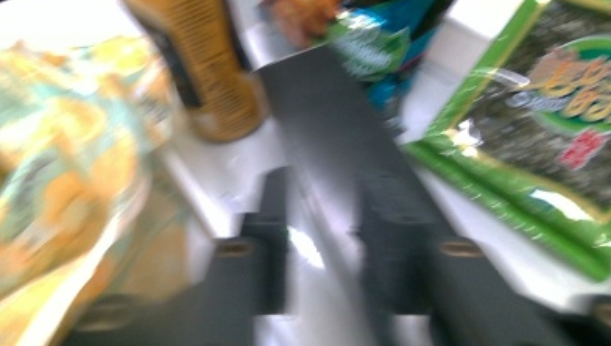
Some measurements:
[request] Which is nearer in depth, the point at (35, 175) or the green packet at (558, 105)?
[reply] The point at (35, 175)
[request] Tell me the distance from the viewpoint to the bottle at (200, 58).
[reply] 0.180 m
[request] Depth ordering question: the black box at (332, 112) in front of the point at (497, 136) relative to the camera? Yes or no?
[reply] Yes
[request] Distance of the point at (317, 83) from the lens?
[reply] 0.175 m
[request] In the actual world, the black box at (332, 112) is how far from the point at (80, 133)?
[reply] 0.131 m
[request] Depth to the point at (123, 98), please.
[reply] 0.171 m
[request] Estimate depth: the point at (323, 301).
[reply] 0.173 m
